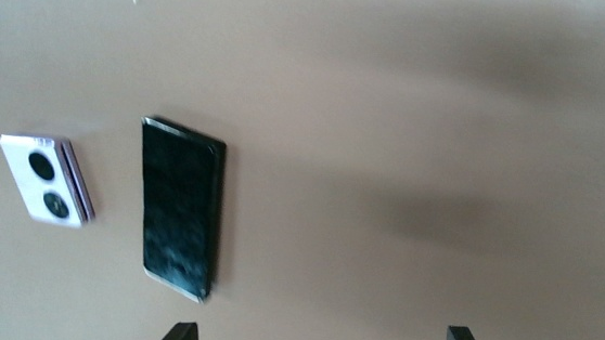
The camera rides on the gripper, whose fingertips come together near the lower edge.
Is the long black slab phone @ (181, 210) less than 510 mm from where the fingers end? Yes.
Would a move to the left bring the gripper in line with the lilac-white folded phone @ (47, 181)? Yes.
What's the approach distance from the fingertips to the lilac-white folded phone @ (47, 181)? Roughly 22.7 cm.
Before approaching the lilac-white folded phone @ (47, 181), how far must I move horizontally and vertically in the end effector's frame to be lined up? Left: 27.3 cm, up: 3.7 cm.
